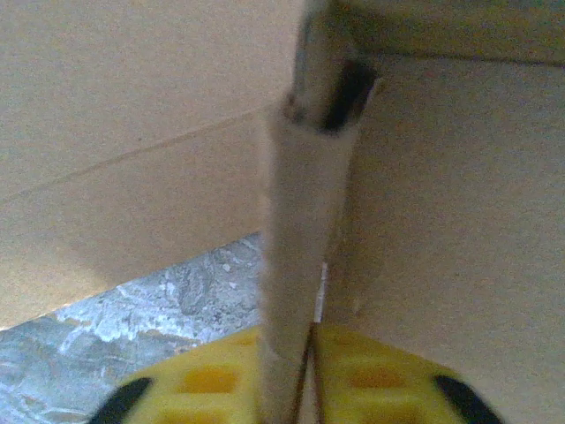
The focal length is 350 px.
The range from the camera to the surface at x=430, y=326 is 12 centimeters.
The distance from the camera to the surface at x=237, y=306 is 13 centimeters.
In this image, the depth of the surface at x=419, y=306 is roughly 12 centimeters.
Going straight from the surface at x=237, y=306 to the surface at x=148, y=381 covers 6 centimeters.
